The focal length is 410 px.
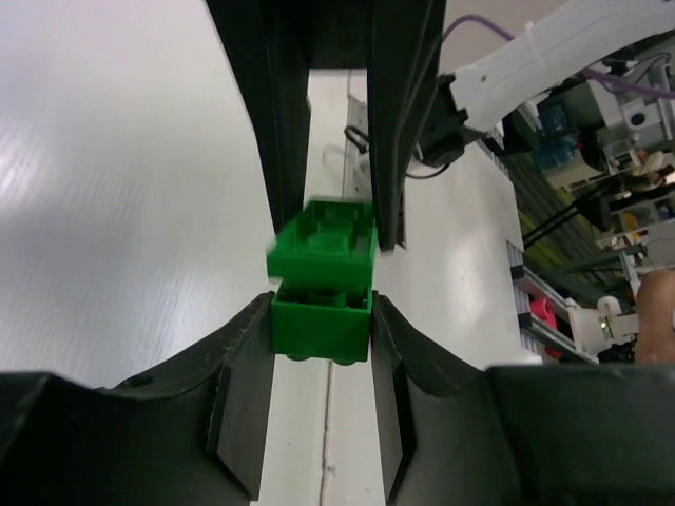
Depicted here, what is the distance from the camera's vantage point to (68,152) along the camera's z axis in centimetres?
29.4

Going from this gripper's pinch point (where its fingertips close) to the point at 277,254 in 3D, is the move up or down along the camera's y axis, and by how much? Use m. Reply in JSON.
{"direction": "up", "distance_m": 0.018}

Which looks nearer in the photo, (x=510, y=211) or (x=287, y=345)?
(x=287, y=345)

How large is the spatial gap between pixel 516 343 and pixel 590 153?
4.642 metres

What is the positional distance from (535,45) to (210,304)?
38.1 cm

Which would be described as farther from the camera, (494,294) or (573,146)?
(573,146)

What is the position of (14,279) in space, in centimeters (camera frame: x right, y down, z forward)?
(-20.0, 1.6, 25.0)

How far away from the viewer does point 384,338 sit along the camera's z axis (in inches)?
4.10

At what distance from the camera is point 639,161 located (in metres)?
4.377

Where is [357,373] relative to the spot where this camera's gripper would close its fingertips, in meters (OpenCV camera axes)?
(0.023, 0.109, 0.290)

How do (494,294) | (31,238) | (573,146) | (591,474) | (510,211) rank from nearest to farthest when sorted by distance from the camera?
(591,474)
(31,238)
(494,294)
(510,211)
(573,146)

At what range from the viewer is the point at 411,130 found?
0.162 m

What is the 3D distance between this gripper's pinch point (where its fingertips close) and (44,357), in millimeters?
206

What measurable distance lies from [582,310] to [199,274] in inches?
39.21

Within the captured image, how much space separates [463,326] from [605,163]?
15.855ft

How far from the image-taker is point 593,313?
1.015m

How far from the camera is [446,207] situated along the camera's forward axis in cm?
73.0

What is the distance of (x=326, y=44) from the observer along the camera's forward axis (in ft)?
0.534

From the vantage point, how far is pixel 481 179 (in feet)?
2.966

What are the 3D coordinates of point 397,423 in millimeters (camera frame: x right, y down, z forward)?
(10, 31, 76)

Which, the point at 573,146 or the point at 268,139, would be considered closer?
the point at 268,139

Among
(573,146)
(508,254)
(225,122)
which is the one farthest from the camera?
(573,146)

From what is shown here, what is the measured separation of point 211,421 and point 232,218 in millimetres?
328

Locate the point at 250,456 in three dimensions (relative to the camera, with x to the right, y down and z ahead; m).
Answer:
(-0.023, 0.050, 0.102)

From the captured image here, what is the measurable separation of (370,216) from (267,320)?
0.176 ft

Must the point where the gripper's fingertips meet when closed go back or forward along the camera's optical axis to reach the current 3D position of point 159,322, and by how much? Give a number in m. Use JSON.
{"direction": "forward", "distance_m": 0.158}

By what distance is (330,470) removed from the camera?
378mm
